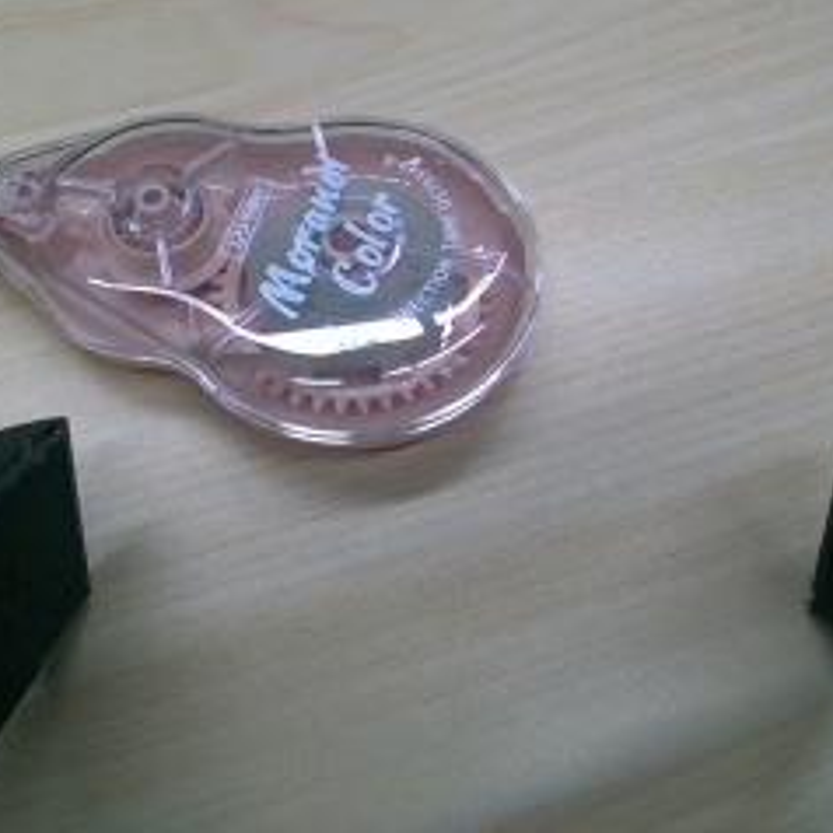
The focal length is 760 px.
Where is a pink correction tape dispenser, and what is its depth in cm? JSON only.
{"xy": [253, 271], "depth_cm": 10.2}
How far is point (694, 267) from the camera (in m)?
0.118
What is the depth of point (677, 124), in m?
0.132
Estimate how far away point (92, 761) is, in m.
0.088
